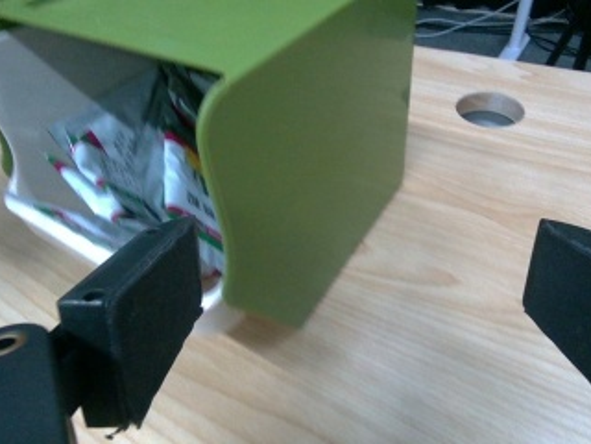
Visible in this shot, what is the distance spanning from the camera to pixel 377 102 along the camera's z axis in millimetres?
178

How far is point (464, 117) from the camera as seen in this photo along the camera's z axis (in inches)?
12.64

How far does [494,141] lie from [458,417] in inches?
7.53

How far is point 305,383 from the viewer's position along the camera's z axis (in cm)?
17.5

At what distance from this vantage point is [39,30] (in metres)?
0.18

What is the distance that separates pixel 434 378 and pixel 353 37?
0.14 metres

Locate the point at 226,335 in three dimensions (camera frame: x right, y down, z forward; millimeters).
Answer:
(-33, 55, 196)

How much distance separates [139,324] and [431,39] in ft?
6.32

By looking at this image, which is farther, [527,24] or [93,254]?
[527,24]

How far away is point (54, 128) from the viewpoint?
19.6 centimetres

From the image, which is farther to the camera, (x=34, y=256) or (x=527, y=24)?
(x=527, y=24)

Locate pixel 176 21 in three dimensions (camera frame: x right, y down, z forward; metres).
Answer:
(-0.041, -0.069, 0.140)

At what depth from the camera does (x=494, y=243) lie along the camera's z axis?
212mm

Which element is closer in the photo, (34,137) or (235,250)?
(235,250)

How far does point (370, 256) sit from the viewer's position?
0.22 meters

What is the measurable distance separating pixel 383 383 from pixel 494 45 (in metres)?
1.84

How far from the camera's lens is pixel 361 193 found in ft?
0.65
